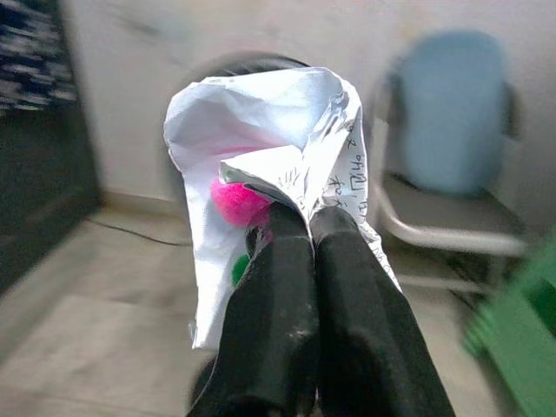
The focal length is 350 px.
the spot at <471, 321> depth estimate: 1068 mm.
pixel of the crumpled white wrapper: <261, 122>
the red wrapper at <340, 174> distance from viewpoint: Not in the image.
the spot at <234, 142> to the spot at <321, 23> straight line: 1029 mm.
